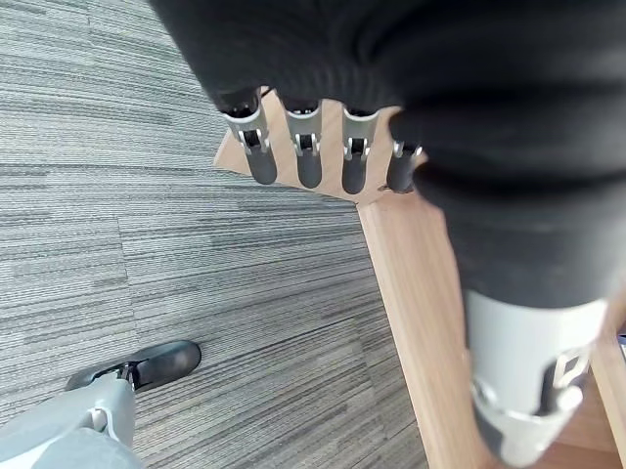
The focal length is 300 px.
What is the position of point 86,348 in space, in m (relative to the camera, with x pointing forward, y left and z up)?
(0.451, 0.344, -0.140)

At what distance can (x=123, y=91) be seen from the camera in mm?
558

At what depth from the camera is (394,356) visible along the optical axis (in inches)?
29.16

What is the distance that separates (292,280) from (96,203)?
0.367 metres

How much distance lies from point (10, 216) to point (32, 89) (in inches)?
8.55

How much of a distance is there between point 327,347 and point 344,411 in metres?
0.135

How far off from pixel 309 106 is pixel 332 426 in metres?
0.636

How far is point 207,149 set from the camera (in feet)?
2.024

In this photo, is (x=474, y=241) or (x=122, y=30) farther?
(x=122, y=30)

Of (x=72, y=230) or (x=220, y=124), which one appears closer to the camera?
(x=72, y=230)

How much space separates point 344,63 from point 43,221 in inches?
22.64

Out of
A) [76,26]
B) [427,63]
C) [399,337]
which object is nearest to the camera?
[427,63]

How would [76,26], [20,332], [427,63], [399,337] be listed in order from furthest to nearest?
[399,337], [76,26], [20,332], [427,63]

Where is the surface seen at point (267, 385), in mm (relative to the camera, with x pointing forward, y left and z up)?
(569, 98, -246)

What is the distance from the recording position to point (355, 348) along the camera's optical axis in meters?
0.687

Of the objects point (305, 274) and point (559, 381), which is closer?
point (559, 381)

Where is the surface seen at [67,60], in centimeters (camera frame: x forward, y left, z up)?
(52.2, 43.6, 33.3)

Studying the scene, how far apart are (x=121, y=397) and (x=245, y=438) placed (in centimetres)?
28.9

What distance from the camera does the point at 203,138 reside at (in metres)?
0.616

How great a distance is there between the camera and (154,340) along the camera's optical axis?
49.5 centimetres

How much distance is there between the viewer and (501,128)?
4.9 centimetres

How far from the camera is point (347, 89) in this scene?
7.7 centimetres

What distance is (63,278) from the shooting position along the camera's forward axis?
1.494 feet
